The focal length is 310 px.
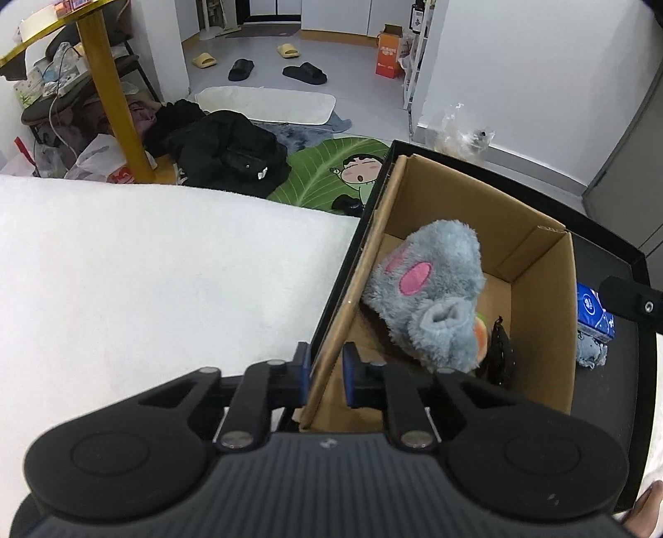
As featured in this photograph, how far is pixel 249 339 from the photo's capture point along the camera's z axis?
0.756 feet

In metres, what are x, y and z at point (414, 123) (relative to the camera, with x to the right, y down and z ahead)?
(0.334, -0.588, 1.045)

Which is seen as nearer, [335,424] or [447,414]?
[447,414]

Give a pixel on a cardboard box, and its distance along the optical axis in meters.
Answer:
(539, 290), 0.203 meters

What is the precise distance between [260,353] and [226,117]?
0.773 m

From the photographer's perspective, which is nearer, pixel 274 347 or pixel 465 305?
pixel 465 305

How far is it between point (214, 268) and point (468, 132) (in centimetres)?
102.7

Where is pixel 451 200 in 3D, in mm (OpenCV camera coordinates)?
(93, -57, 214)

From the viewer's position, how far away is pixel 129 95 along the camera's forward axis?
2.904 feet

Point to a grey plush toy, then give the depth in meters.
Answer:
(431, 298), 0.167 meters

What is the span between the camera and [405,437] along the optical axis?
60 millimetres

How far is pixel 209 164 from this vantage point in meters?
0.737

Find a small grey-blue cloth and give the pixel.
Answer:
(591, 354)

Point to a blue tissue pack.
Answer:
[593,315]

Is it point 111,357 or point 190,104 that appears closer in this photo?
point 111,357

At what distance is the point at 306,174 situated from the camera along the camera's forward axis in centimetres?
93.3

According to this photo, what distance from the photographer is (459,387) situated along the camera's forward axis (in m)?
0.081

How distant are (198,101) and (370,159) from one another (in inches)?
34.16

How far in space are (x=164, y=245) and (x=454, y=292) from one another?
0.256 meters

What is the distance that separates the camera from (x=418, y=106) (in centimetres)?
100.3

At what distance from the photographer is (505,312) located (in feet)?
0.790
